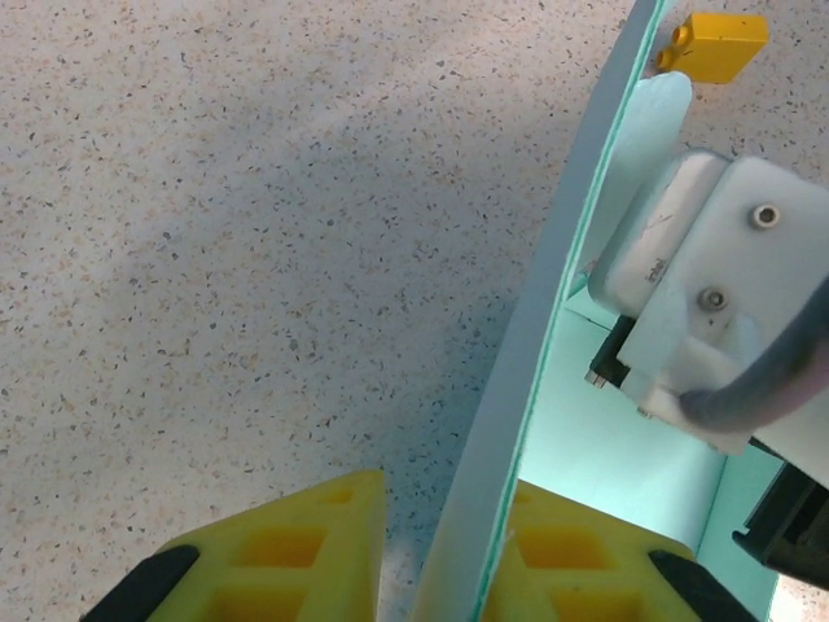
<question>The gripper should point straight at the small yellow block at (713, 46). How far must it move in each in-plane direction?</question>
<answer>About 146 millimeters to the right and 77 millimeters up.</answer>
<question>Compute the distance along the gripper's forward axis from the finger tips to the small yellow block at (713, 46).</question>
<answer>222 millimeters in the pointing direction.</answer>
